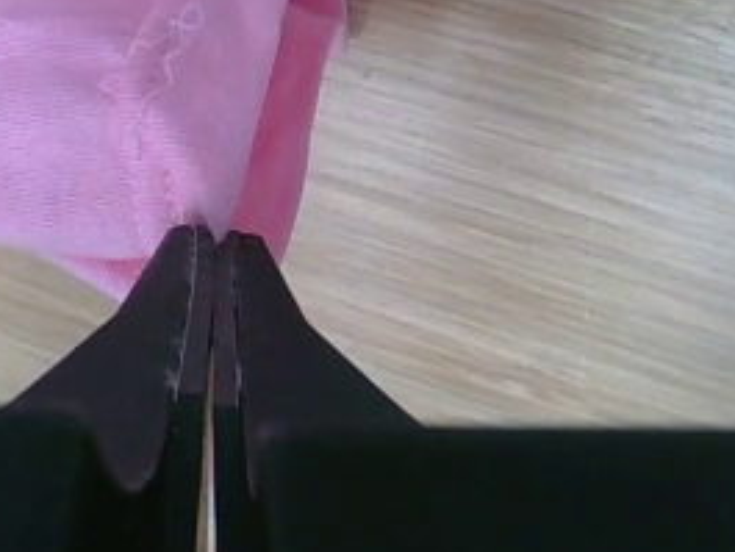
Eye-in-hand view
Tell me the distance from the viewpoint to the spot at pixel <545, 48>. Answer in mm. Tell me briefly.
Estimated at 211 millimetres.
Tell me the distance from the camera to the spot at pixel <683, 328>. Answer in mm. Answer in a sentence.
I'd estimate 234 millimetres.
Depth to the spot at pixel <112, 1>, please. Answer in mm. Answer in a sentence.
I'd estimate 194 millimetres.
